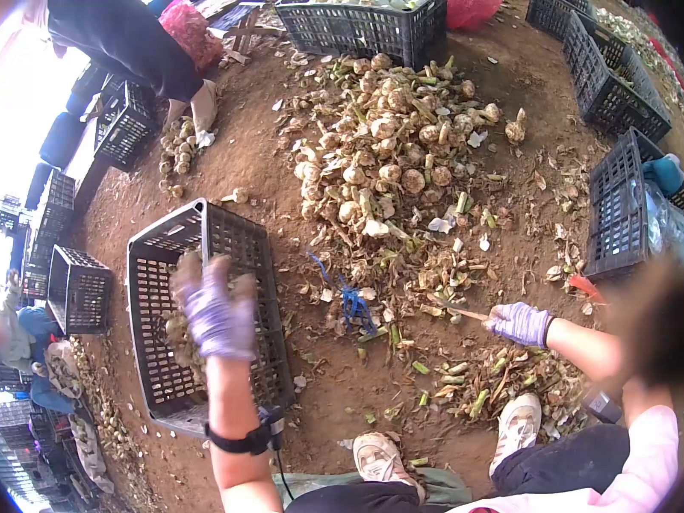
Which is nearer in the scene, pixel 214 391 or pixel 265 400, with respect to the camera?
pixel 214 391

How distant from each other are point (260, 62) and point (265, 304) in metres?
0.897

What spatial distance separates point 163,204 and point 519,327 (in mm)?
1072

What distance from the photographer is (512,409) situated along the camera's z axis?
0.377 metres

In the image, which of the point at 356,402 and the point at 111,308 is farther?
the point at 111,308

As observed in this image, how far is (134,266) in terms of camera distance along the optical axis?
0.482 meters

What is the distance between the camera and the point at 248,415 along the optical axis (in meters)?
0.264

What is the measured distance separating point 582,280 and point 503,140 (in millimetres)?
387

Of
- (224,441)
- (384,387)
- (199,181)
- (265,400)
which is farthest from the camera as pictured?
(199,181)

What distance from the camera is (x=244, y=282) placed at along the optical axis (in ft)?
1.099

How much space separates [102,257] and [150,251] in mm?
746

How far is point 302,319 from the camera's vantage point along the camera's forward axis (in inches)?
22.96

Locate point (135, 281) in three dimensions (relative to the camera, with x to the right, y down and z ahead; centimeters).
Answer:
(-48.8, 5.6, 47.6)

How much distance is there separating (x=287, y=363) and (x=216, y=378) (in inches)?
12.68

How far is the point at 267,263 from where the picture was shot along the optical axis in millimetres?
606

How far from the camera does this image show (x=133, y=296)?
46.7cm

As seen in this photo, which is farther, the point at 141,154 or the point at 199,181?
the point at 141,154

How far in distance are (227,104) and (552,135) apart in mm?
1057

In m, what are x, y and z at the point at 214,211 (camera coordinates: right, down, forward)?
(-0.236, -0.084, 0.442)

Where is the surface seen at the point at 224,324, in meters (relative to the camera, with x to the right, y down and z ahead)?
(-0.136, 0.078, 0.274)

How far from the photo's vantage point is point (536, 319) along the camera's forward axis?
0.306 metres

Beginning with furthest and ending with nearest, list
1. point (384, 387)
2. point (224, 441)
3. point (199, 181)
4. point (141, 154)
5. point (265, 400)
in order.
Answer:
1. point (141, 154)
2. point (199, 181)
3. point (384, 387)
4. point (265, 400)
5. point (224, 441)

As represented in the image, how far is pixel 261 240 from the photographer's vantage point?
598 mm
